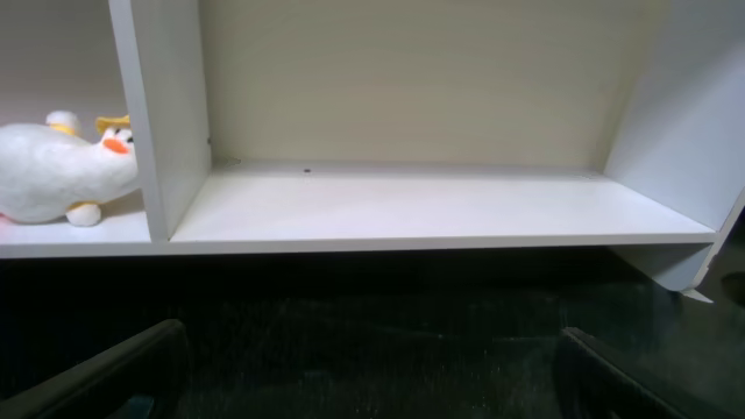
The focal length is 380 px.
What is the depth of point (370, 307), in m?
0.384
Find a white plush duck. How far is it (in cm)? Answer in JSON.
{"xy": [58, 169], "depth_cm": 27.9}
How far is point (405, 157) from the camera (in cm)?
49.9
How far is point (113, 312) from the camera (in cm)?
35.7
